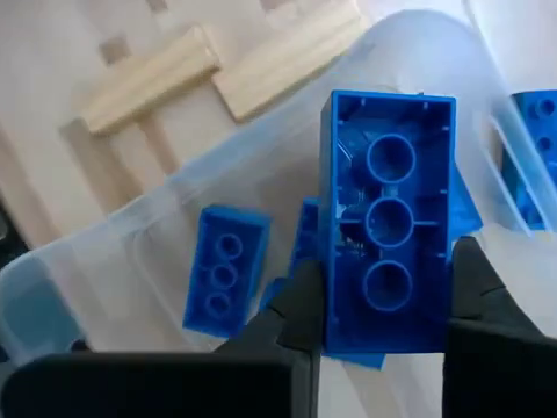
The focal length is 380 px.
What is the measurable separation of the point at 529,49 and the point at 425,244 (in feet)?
0.465

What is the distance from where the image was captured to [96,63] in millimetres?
205

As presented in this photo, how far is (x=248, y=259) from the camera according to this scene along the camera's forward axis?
190 millimetres

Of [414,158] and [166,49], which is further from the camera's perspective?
[166,49]

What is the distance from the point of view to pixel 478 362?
5.4 centimetres

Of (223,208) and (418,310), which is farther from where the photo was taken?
(223,208)

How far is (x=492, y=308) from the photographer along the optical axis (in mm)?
68

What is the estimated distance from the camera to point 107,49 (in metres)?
0.203

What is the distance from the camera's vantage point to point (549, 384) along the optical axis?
0.040 m

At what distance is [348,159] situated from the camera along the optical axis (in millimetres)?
101

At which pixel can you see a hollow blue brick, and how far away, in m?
(389, 251), 0.091 m

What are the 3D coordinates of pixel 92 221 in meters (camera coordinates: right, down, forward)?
(-0.109, 0.007, 0.225)

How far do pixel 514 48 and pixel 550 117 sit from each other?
0.040 meters

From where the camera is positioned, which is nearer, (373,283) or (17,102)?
(373,283)

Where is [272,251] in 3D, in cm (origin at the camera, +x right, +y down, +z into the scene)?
(-0.3, 2.3, 20.5)

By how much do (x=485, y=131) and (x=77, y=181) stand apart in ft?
0.725

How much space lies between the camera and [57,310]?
0.782ft
